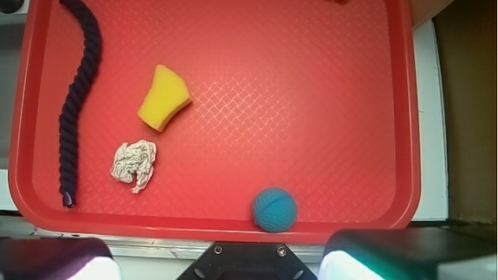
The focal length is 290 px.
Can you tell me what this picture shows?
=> A red tray seen from above holds a dark twisted rope-like piece, a yellow spongy block, a crumpled off-white bundle and a blue ball, with parts of a gripper at the bottom edge.
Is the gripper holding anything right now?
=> No, it doesn't appear to be holding anything.
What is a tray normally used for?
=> It is used for carrying or holding items together.
Tell me if the crumpled white paper at (135, 164) would slide into a 3 cm opening without touching the sides.
=> no
